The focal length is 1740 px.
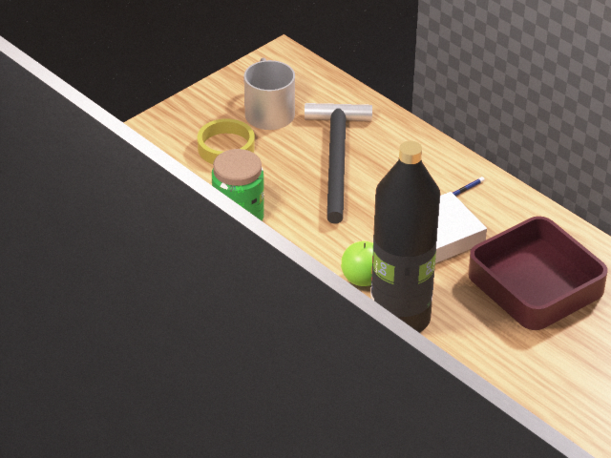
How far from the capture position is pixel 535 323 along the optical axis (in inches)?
97.40

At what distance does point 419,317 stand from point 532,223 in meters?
0.27

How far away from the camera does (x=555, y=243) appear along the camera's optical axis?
2.60 m

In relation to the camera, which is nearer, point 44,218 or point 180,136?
point 44,218

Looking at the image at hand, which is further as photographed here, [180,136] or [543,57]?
[543,57]

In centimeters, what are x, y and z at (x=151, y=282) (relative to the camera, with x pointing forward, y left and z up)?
(230.8, 20.5, -7.2)

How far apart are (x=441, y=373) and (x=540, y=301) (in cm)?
65.9

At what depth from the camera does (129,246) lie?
90.75 inches

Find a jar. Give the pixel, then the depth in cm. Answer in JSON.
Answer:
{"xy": [241, 179], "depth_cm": 256.2}

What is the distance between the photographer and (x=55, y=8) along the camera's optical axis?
177.93 inches

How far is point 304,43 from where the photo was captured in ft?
14.47

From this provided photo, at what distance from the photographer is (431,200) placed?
232.4cm

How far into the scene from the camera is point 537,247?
2609 mm

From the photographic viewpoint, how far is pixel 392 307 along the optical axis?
2436mm

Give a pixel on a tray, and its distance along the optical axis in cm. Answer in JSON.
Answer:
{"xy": [537, 272], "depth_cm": 256.8}

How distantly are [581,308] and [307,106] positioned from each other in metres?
0.59

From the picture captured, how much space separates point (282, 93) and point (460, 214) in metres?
0.37

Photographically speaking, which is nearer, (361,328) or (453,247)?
(361,328)

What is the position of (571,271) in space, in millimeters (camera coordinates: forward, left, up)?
(2570, -394, -63)
